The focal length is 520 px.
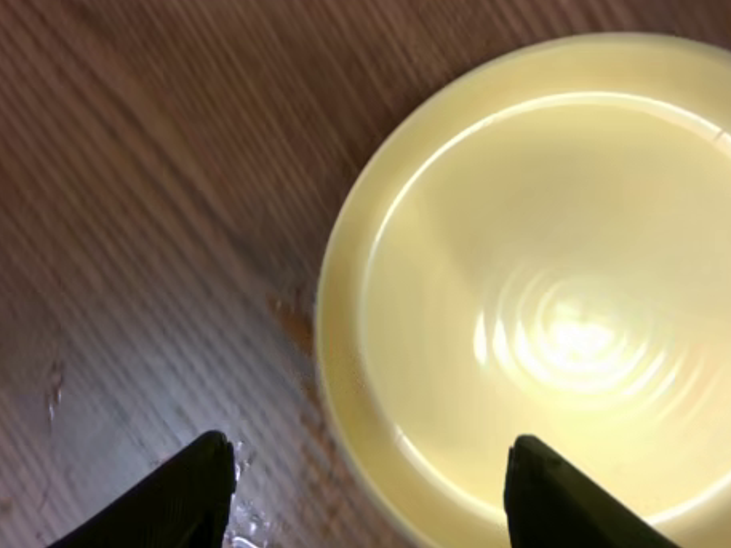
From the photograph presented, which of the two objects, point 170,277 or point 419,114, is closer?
point 419,114

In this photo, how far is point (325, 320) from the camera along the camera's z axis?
0.186 m

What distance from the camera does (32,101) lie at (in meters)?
0.198

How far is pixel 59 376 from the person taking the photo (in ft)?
0.678

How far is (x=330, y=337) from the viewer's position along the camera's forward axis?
0.614ft

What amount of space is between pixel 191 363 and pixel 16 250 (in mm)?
82

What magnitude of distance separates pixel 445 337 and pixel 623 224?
75mm

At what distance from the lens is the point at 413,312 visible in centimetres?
19.2

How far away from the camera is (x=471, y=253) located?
188 mm

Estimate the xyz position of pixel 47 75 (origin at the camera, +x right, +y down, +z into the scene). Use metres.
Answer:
(-0.121, -0.076, 0.197)

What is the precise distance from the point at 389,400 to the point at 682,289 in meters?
0.113

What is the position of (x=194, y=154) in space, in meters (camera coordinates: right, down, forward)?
(-0.064, -0.045, 0.196)

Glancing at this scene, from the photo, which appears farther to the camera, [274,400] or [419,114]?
[274,400]

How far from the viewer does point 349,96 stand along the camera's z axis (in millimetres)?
190

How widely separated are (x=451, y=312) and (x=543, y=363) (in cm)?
3.8

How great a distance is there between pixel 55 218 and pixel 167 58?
0.247ft

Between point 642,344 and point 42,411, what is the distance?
0.765 ft

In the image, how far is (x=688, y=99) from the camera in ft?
0.565

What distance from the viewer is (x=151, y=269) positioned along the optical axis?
0.200 meters

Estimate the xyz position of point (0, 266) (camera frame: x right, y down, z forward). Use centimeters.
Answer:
(-14.4, -0.3, 20.4)
